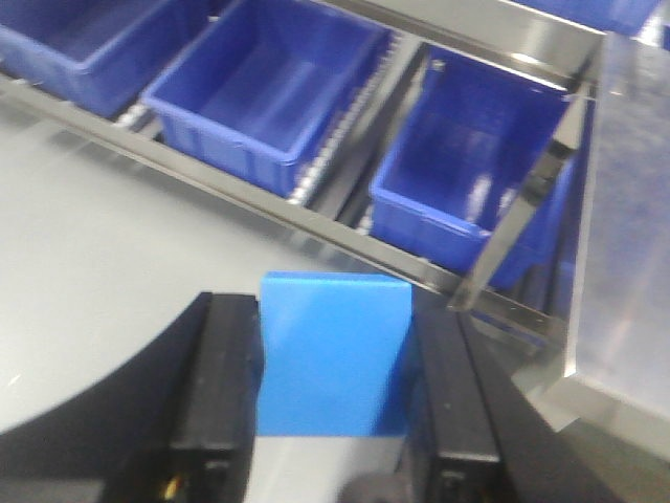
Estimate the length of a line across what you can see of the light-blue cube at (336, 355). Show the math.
Actual span: about 4.1 cm
Endpoints: (336, 272), (336, 436)
Span in the image = 436 - 272 = 164 px
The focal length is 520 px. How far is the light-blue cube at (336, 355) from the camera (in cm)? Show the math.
Depth = focal length * actual span / span in the image = 520 * 4.1 / 164 = 13.0 cm
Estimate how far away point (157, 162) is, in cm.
123.1
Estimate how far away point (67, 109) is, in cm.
124.5
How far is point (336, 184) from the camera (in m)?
1.151
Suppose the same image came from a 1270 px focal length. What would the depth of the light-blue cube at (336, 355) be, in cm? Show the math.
Depth = focal length * actual span / span in the image = 1270 * 4.1 / 164 = 31.8 cm
